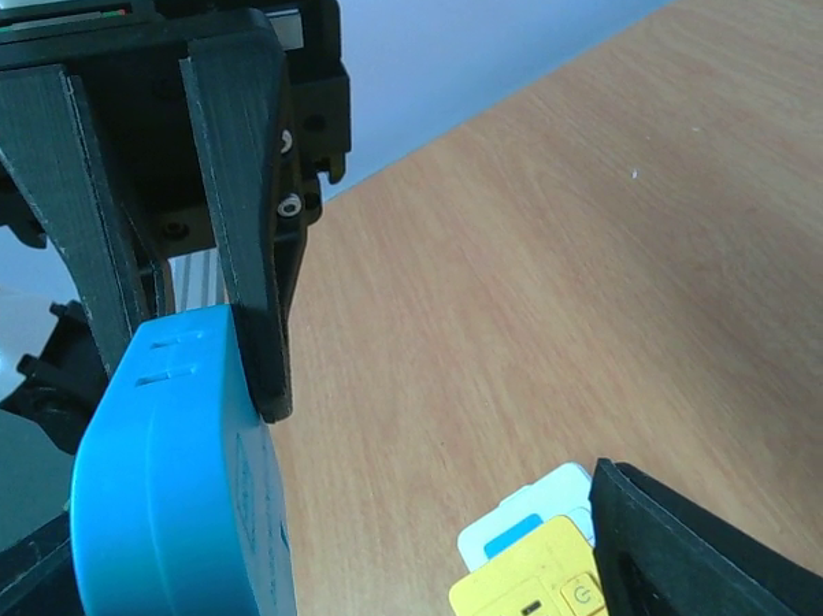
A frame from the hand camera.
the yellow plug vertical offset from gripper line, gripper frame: Down by 11.2 cm
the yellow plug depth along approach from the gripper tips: 6.4 cm
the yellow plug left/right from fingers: Right by 5.8 cm
